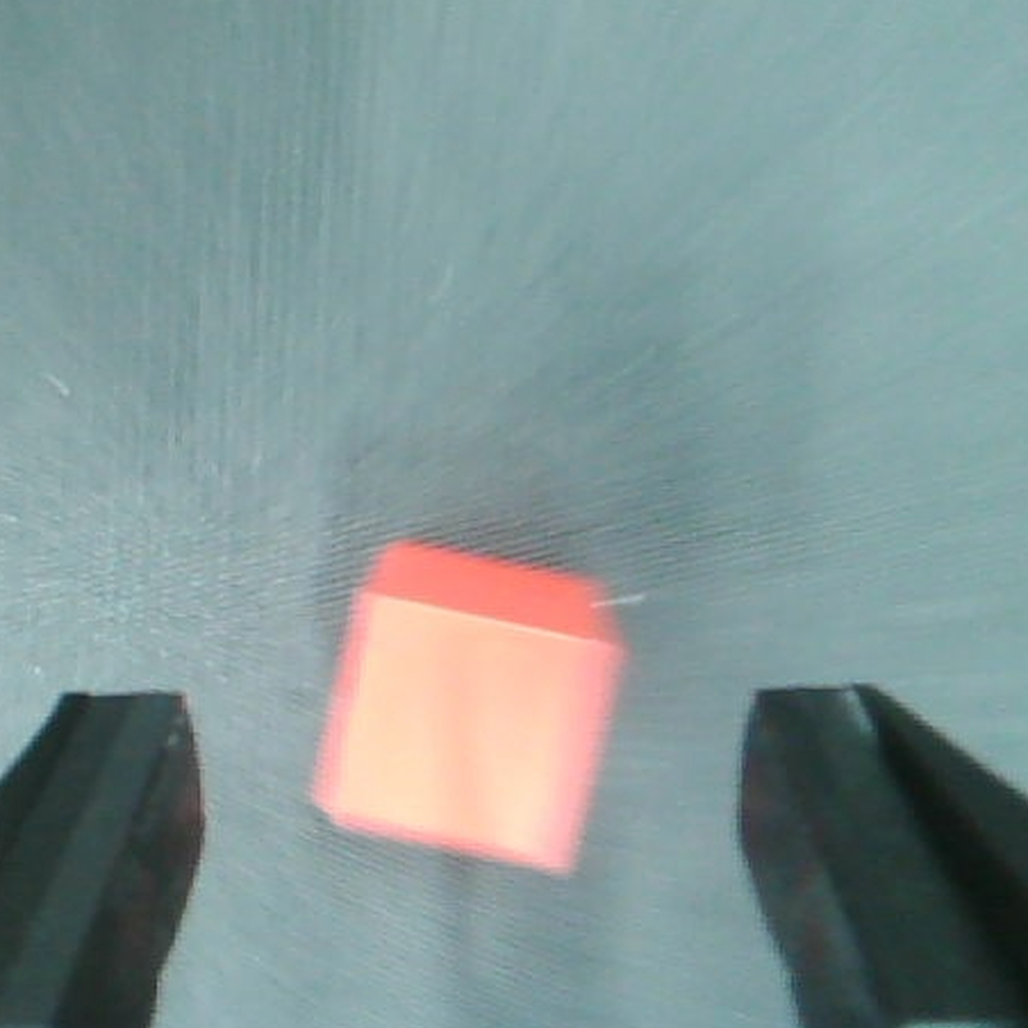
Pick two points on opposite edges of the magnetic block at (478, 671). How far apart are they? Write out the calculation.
Physical size ≈ 4.7 cm
Opposite edges: (439, 847), (503, 561)
Apparent size = √((503 − 439)² + (847 − 561)²) = 293 px
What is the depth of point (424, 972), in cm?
20.2
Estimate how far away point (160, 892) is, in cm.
9.8
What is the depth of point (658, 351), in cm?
18.5
